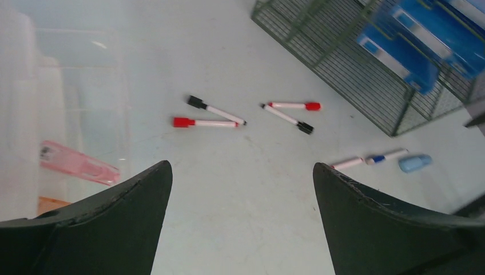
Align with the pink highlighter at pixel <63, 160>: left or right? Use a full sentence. To reach the pink highlighter at pixel <63, 160>, the hand has to go left.
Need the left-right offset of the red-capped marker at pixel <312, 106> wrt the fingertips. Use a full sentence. Taken left-right from the claw, the red-capped marker at pixel <312, 106> is located 13.4 cm right.
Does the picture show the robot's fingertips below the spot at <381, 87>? Yes.
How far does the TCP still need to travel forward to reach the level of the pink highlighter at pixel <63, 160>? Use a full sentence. Depth-wise, along the approach, the pink highlighter at pixel <63, 160> lies in front of the fingers by 6.1 cm.
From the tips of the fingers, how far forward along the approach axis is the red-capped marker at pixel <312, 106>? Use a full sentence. The red-capped marker at pixel <312, 106> lies ahead of the gripper tips, along the gripper axis, by 26.5 cm.
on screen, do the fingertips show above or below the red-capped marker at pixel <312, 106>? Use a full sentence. In the image, the fingertips are below the red-capped marker at pixel <312, 106>.
